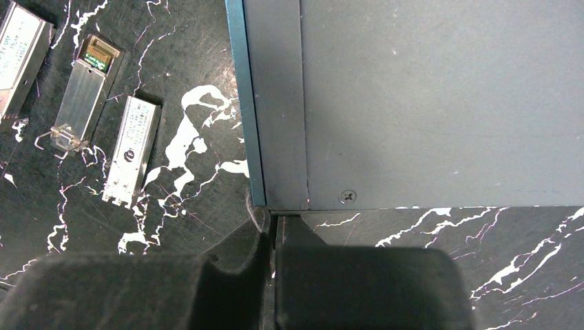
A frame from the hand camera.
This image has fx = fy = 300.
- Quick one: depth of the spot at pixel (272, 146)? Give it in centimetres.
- Approximately 10.0 centimetres.
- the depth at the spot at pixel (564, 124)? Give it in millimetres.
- Approximately 90 millimetres.
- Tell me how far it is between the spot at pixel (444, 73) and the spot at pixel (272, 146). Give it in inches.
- Approximately 2.2 inches.
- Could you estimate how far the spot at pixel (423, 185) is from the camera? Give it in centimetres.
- Approximately 10.3 centimetres.
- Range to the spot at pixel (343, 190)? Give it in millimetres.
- Approximately 105 millimetres.
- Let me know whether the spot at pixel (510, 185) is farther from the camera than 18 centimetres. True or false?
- False.
